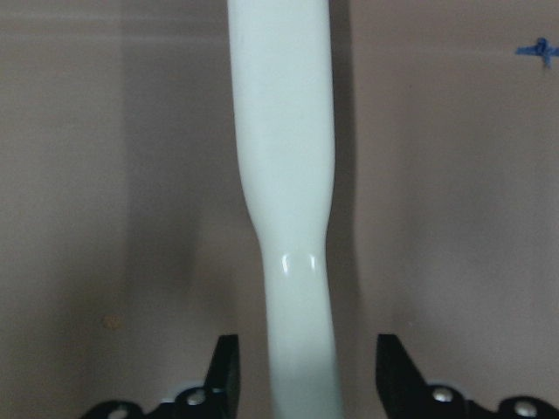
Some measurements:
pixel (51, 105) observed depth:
20.3 cm
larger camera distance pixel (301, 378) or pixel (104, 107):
Pixel (104, 107)
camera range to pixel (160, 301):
20.4 cm
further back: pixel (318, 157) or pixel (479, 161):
Pixel (479, 161)
